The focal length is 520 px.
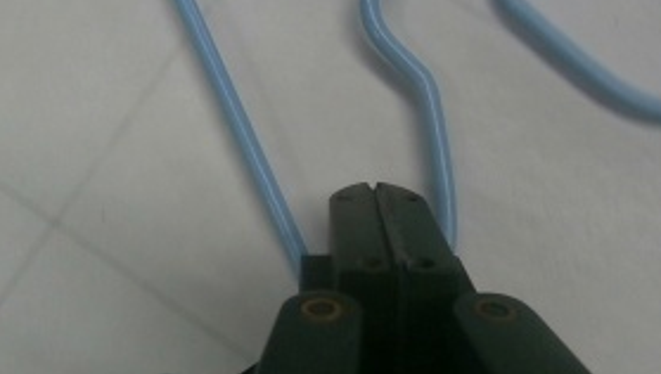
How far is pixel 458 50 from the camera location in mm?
118

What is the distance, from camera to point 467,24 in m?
0.12

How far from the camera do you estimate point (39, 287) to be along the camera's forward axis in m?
0.11

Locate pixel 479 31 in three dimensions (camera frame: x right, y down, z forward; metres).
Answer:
(0.034, -0.035, 0.118)

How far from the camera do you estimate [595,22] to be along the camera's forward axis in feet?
0.39

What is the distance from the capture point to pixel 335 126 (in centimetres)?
11.5

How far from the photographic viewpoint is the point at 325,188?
0.11m

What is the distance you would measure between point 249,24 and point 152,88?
27mm

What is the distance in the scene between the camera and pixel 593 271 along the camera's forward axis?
0.11m

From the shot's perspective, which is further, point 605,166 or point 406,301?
point 605,166

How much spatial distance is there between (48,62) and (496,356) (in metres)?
0.11

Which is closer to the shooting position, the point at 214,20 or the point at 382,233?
the point at 382,233

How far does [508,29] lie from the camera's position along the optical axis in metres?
0.12

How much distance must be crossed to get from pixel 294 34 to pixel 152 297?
67 mm

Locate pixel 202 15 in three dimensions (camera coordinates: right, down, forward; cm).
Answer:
(-3.0, -4.0, 12.0)

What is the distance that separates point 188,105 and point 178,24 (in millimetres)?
19

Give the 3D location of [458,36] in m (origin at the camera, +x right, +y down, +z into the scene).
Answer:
(0.029, -0.034, 0.118)

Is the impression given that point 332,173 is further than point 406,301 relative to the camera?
Yes

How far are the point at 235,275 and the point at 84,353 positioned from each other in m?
0.04

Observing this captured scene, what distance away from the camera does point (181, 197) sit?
11.4 cm

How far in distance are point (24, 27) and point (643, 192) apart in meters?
0.14
